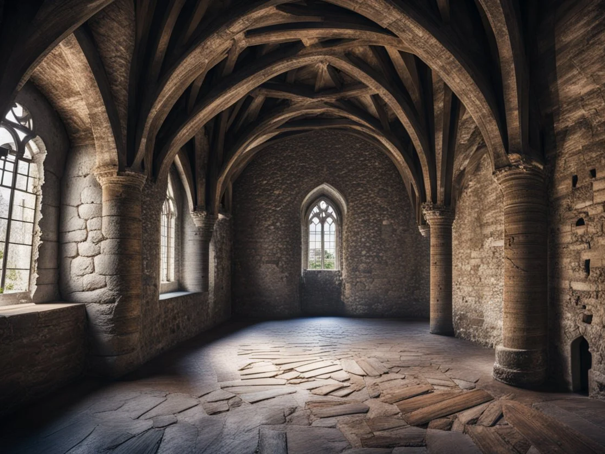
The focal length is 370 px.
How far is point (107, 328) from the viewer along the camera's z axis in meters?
5.55

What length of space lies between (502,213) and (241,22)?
588cm

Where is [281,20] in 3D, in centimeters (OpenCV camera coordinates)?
(-34, -337, 610)

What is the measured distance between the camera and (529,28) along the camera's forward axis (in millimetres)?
5402

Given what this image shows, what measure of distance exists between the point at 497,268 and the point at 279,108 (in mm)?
6713

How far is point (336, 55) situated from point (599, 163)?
491 centimetres

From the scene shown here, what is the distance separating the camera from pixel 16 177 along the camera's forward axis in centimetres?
523

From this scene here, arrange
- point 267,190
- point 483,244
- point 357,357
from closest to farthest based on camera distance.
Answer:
point 357,357
point 483,244
point 267,190

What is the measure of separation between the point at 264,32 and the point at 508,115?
4.10 meters

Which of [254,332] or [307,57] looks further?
[254,332]

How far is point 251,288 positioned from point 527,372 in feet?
28.5

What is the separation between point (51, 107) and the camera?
5.73 meters

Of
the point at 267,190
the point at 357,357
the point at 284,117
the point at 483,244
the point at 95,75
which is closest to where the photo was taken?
the point at 95,75

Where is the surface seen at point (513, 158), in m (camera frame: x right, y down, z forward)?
(3.07, -1.00, 5.42)

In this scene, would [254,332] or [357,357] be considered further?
[254,332]

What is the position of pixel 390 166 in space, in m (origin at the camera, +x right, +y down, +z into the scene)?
(3.00, -2.04, 12.63)

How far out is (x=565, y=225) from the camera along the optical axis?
5248 millimetres

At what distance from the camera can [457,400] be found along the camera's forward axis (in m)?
4.59

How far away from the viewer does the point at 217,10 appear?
228 inches

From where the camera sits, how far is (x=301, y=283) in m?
12.8

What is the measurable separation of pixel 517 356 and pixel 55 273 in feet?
22.9

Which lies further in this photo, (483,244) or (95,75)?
(483,244)

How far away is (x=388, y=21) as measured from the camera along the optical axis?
5.30 metres
